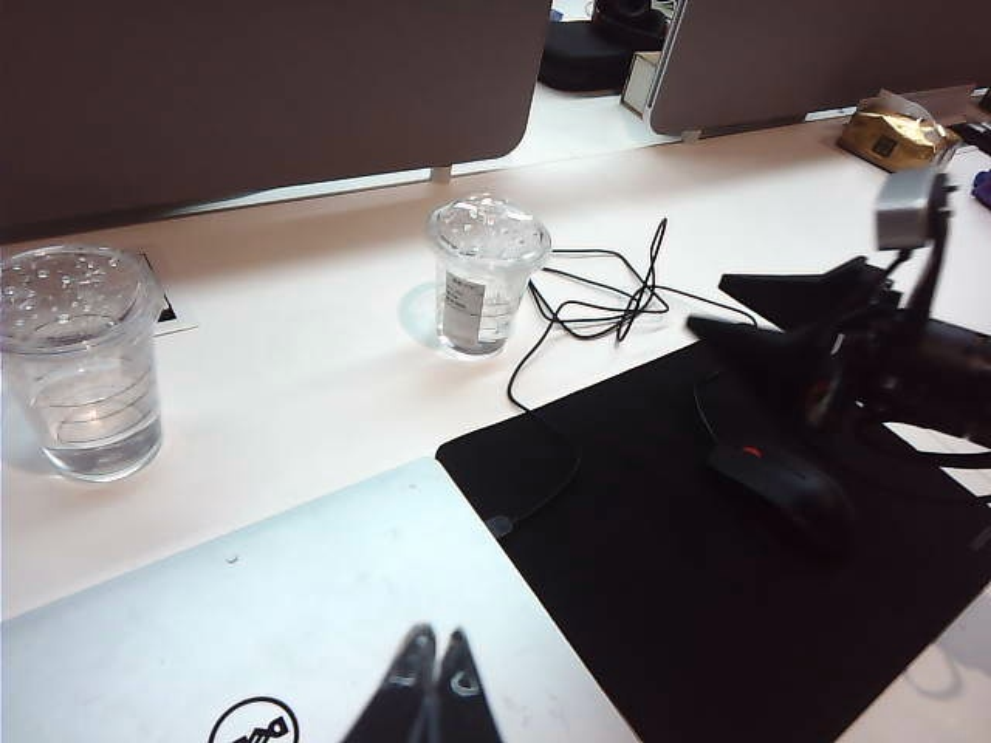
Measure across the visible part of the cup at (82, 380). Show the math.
Physical span: about 14.1 cm
Opposite edges: (82, 246), (82, 479)
Span in the image = 479 - 246 = 233 px
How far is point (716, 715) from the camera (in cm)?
39.4
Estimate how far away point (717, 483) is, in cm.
52.2
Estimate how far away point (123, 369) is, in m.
0.39
